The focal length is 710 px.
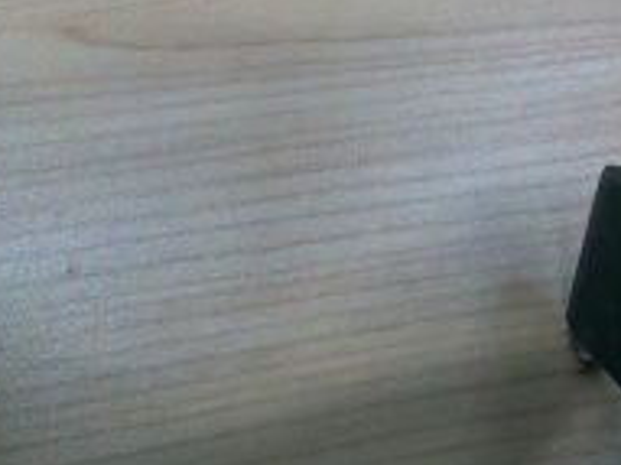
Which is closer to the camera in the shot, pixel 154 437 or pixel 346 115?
pixel 154 437

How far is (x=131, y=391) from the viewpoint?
9.1 cm

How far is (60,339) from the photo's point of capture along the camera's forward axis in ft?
0.30

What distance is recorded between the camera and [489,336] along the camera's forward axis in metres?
0.10

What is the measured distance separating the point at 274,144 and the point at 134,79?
2.4 centimetres

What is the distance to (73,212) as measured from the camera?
97 mm

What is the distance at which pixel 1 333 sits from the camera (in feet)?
0.29

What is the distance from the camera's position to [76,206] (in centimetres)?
9.8

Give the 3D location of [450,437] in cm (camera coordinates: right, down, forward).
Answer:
(1.7, 2.6, 9.6)

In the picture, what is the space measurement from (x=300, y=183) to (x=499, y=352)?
0.04m

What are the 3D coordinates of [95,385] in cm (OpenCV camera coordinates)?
(-2.8, 2.0, 9.0)

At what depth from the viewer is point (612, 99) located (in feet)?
0.39

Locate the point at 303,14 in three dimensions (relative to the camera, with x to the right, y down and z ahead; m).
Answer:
(-0.001, -0.036, 0.116)

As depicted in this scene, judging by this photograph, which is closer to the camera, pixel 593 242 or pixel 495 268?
pixel 593 242

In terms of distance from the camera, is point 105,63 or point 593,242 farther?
point 105,63

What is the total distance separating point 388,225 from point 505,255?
0.054 ft

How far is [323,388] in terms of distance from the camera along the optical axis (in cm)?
9.5

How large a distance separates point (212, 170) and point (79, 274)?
0.03 metres

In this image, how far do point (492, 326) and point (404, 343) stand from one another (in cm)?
1.2

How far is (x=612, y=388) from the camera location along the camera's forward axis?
102mm
